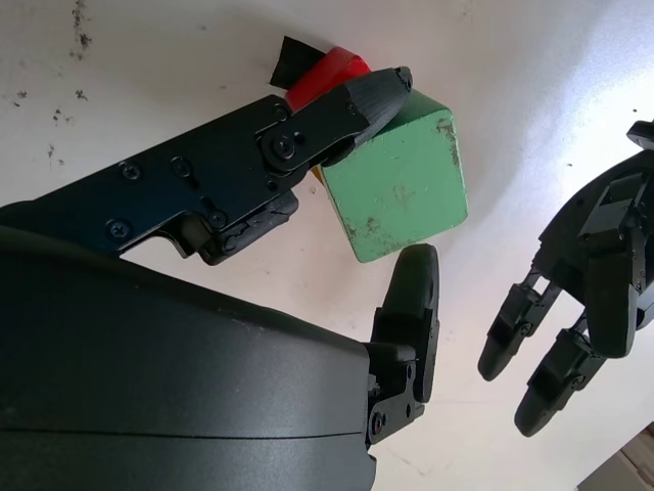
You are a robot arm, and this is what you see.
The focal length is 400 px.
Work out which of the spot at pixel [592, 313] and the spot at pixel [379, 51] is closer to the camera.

spot at pixel [592, 313]

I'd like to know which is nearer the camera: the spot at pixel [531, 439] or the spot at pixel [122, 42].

spot at pixel [122, 42]

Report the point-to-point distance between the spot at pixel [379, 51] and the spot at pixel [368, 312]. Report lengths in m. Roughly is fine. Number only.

0.22

